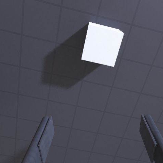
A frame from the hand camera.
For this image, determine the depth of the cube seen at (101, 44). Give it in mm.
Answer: 175 mm.
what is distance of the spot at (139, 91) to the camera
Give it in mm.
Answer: 237 mm.
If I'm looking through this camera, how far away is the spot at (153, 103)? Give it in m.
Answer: 0.24 m.
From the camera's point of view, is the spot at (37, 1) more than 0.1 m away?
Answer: Yes.
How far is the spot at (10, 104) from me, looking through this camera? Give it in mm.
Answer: 261 mm.
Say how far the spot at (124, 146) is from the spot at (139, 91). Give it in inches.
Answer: 4 in.
